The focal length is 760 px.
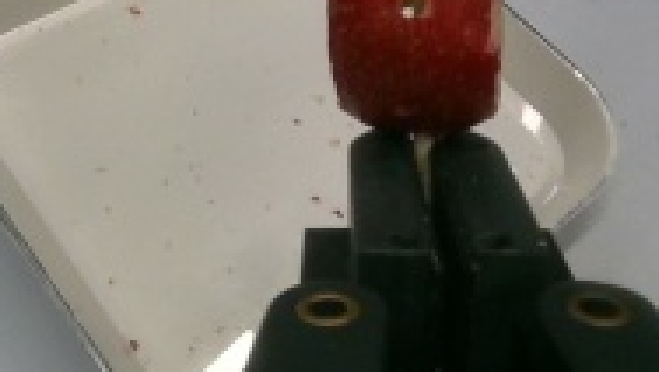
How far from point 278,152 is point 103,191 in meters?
0.05

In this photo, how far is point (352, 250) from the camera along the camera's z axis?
79 millimetres

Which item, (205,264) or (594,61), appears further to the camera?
(594,61)

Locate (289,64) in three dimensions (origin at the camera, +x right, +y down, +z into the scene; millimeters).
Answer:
(-12, -36, 225)

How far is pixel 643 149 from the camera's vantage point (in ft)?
0.76

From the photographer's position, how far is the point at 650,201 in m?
0.22

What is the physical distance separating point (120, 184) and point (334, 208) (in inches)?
2.21

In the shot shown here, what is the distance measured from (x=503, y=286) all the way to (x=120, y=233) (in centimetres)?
13.6

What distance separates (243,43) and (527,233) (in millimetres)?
163

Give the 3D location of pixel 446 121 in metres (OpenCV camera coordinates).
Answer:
(0.015, -0.008, 0.094)

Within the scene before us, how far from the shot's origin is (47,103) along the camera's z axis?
8.18 inches

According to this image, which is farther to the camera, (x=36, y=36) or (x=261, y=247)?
(x=36, y=36)

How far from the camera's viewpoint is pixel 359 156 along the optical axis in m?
0.09

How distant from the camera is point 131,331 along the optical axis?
0.592 ft

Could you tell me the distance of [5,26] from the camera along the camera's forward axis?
216mm

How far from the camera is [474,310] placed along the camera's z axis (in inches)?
2.96

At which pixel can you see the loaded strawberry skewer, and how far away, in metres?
(415, 5), 0.085 metres
